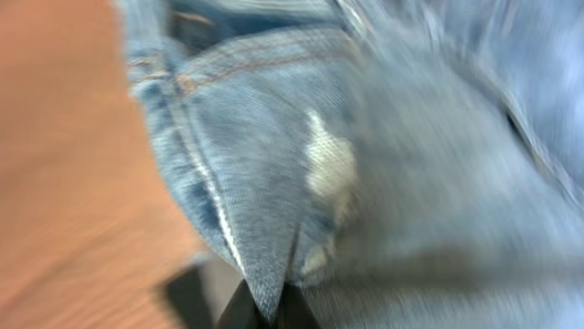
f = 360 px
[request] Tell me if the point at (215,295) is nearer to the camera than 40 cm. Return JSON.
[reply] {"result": true}
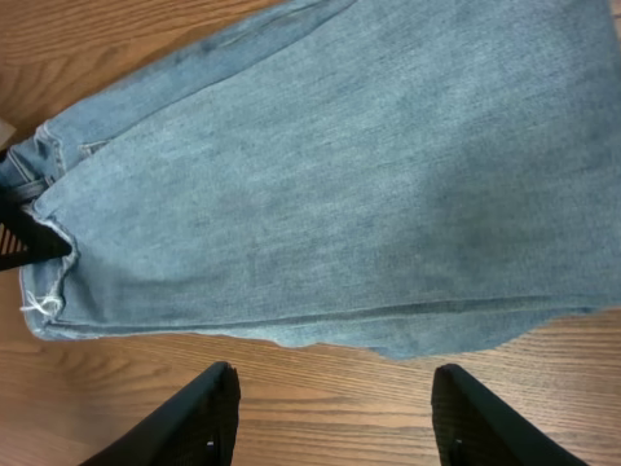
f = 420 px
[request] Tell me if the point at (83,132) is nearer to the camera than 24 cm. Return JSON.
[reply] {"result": false}
